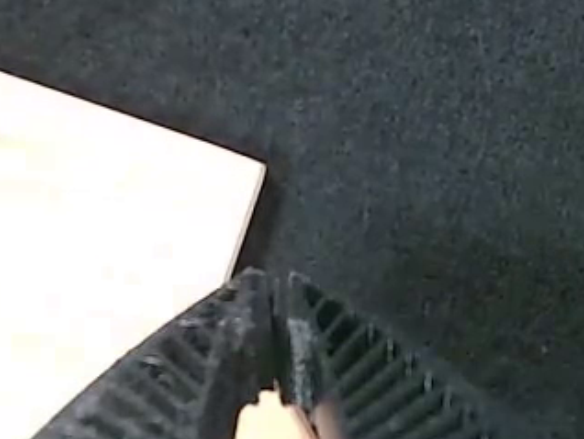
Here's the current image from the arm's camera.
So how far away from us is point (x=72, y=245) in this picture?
It's roughly 5.9 in from the lens.
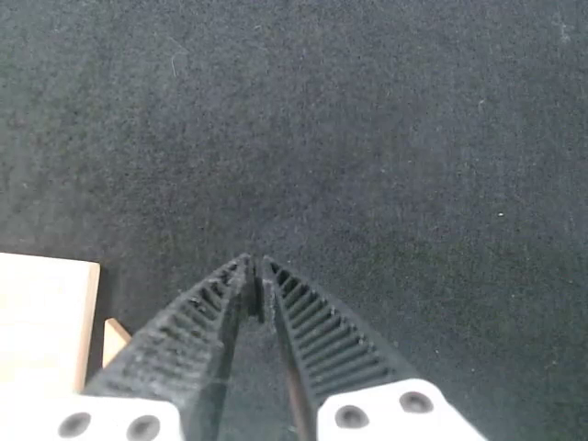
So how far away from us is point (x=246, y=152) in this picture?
It's roughly 6.7 in from the lens.
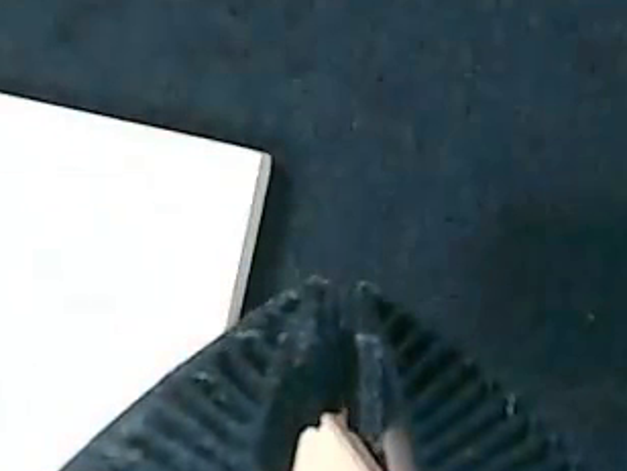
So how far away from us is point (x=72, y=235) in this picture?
It's roughly 6.3 in from the lens.
